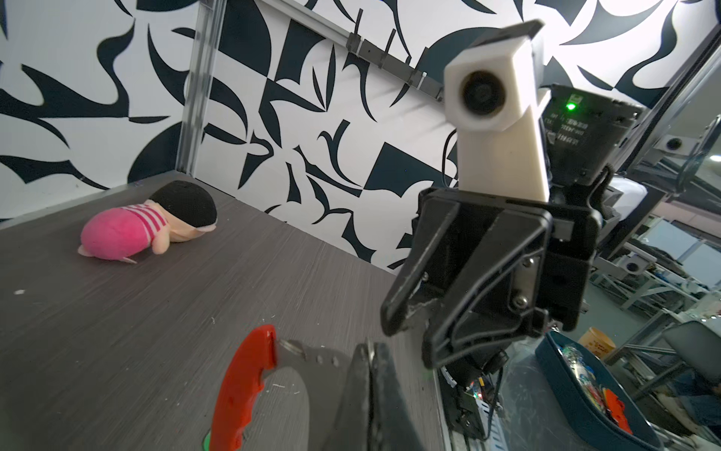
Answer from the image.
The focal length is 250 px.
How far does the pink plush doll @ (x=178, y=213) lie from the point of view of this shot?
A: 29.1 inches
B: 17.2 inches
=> B
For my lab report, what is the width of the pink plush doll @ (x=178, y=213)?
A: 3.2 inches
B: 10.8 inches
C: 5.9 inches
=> A
